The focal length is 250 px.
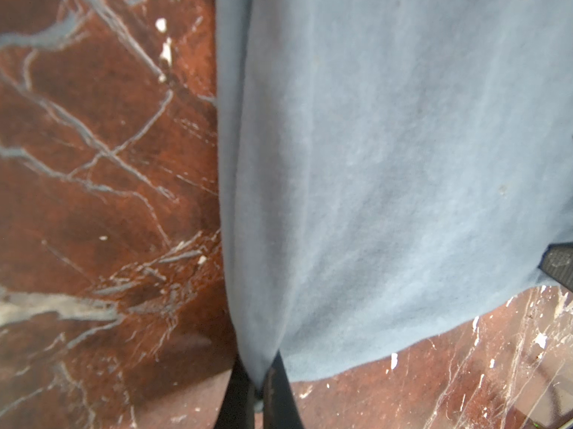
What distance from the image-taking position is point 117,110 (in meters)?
0.060

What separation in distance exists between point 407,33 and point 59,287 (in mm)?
119

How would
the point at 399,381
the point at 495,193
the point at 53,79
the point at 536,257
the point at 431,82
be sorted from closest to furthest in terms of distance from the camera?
1. the point at 53,79
2. the point at 431,82
3. the point at 495,193
4. the point at 399,381
5. the point at 536,257

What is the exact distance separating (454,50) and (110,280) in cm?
12.3

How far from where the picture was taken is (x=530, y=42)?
99mm

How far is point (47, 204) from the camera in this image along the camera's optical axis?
57 mm

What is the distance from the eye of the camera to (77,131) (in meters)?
0.057

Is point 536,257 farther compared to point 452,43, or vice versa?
point 536,257

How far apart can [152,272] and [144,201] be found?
21mm

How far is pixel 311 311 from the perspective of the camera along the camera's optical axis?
10.0cm

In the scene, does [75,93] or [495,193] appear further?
[495,193]

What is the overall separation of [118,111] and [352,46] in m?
0.065

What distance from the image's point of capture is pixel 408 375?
0.520ft

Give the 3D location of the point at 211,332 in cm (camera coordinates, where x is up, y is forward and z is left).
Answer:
(-3.9, 8.8, 2.7)

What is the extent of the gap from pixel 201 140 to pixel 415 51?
0.222 feet

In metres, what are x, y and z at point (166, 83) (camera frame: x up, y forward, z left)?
(0.033, 0.064, 0.032)

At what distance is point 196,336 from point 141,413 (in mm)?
31

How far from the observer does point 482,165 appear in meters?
0.105

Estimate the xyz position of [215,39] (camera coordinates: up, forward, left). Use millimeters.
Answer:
(45, 67, 19)

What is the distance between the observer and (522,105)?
0.353 ft

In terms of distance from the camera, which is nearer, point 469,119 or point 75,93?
point 75,93

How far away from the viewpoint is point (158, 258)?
0.073 m

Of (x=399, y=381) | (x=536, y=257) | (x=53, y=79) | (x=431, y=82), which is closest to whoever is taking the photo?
(x=53, y=79)
